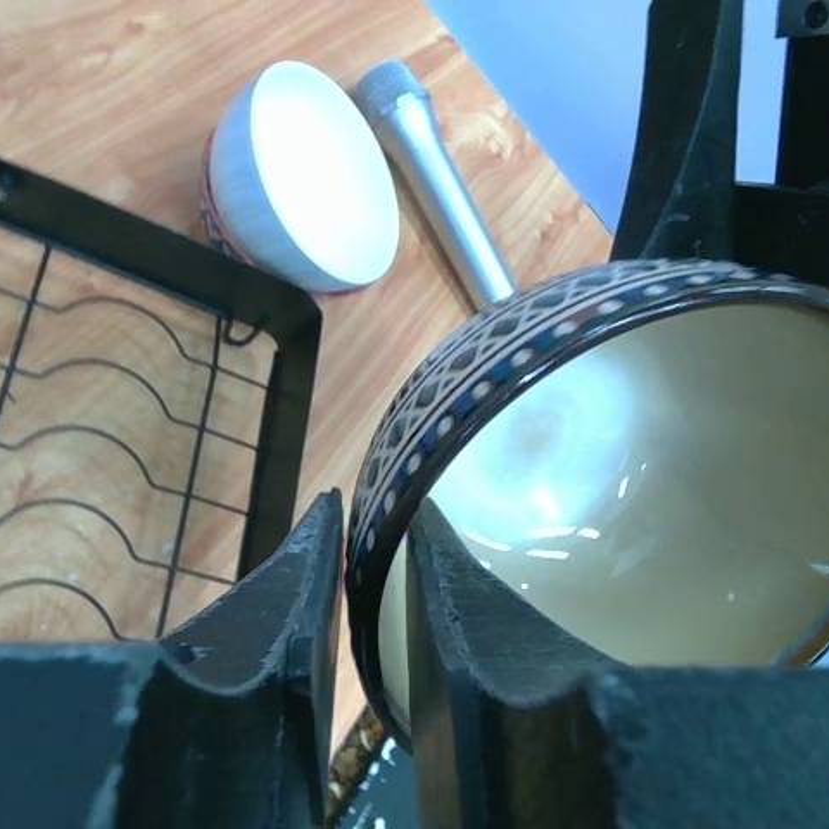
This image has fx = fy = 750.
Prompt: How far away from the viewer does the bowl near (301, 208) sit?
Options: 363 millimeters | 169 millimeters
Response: 363 millimeters

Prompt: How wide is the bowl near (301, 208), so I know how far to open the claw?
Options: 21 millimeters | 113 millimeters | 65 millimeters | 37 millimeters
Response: 113 millimeters

